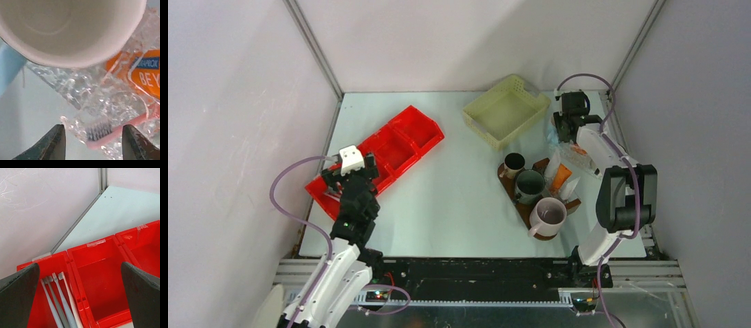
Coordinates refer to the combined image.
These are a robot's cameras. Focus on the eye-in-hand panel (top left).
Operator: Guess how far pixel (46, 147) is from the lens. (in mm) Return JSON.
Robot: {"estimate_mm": 104}
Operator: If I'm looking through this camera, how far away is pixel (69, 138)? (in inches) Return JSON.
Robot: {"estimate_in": 10.4}
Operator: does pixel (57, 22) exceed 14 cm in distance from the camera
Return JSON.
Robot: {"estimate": true}
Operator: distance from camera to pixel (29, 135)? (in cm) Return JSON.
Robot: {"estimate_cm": 25.5}
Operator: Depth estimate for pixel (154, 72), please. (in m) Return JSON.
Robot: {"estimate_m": 0.170}
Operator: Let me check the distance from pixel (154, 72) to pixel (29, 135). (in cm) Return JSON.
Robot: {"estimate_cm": 13.9}
